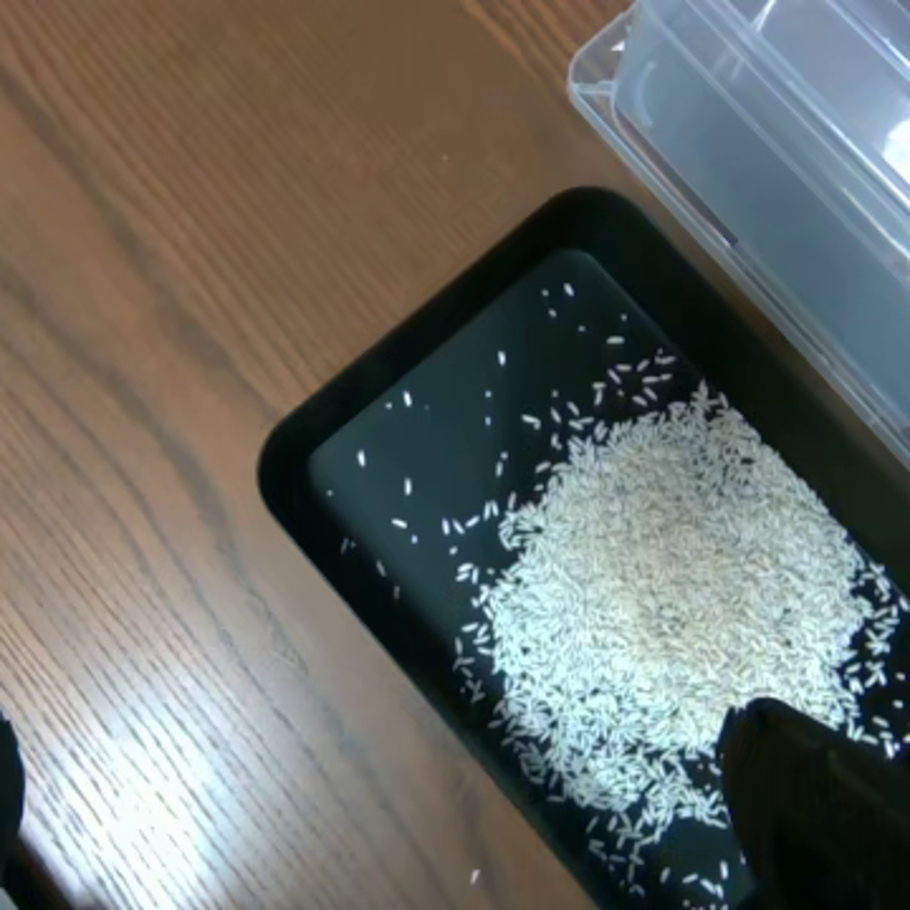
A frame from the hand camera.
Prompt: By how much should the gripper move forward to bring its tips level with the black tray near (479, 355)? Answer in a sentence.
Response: The gripper's remaining advance to be level with the black tray is 10.5 inches.

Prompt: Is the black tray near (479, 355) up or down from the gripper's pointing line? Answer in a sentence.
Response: To aim directly at the black tray near (479, 355), the end effector must shift, in its own frame, down.

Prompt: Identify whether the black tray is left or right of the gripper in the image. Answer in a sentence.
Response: In the photo, the black tray is found to the right of the gripper.

